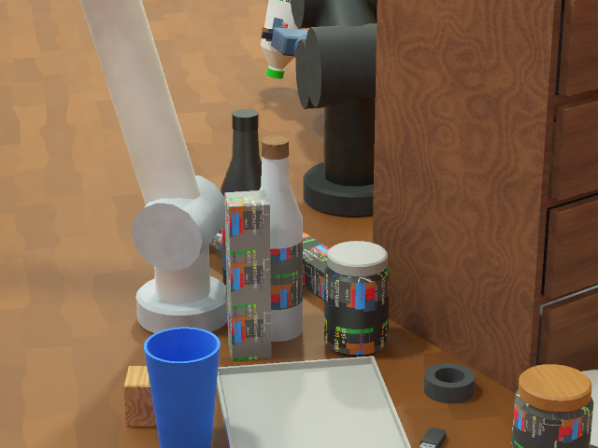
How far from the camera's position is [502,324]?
1.539 meters

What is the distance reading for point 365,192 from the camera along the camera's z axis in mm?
1975

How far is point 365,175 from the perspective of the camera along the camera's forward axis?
1.992 metres

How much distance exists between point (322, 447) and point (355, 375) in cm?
14.9

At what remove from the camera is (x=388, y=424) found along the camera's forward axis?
4.873 feet

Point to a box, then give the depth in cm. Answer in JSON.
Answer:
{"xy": [248, 274], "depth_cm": 157.5}

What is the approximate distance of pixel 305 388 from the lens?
1.552 meters

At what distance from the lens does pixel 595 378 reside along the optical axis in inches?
59.72

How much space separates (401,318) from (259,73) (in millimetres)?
990

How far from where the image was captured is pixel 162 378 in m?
1.396

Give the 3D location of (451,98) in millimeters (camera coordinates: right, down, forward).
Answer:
(159, -130, 1521)

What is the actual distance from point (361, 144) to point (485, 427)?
58.8 cm

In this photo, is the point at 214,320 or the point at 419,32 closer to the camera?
the point at 419,32

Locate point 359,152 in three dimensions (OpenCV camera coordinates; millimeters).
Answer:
(81, -96, 1976)

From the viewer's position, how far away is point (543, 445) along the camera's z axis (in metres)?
1.293

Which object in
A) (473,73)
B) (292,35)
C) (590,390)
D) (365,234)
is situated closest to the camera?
(590,390)

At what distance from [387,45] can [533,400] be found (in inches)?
18.75

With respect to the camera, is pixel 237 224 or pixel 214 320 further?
pixel 214 320
